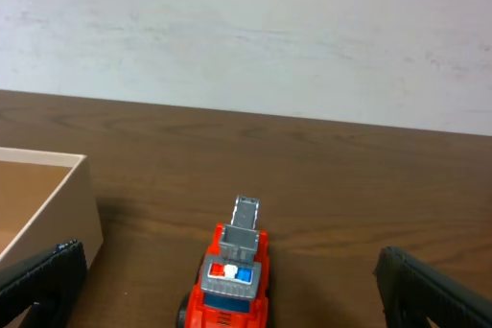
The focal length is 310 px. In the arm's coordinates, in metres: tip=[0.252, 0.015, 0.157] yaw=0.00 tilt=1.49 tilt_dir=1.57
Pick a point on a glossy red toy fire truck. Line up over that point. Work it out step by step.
Glossy red toy fire truck: pixel (225, 302)
Going straight down, the gripper lands: below the image
Offset right in the image ≈ 0.000 m
Offset up in the image ≈ 0.068 m
Image right, in the arm's axes = (cos(yaw), sin(yaw)) = (cos(0.00), sin(0.00)) = (1.000, 0.000)
Image up, in the arm's axes = (-sin(yaw), cos(yaw)) = (0.000, 1.000)
Move = offset right × image right + offset up × image up = 0.000 × (1.000, 0.000) + 0.068 × (0.000, 1.000) = (0.000, 0.068) m
New position = tip + move = (0.252, 0.015) + (0.000, 0.068) = (0.252, 0.083) m
Length of the move = √(0.000² + 0.068²) = 0.068 m
Already lined up (within 0.02 m)? 0.068 ≥ 0.02, so no
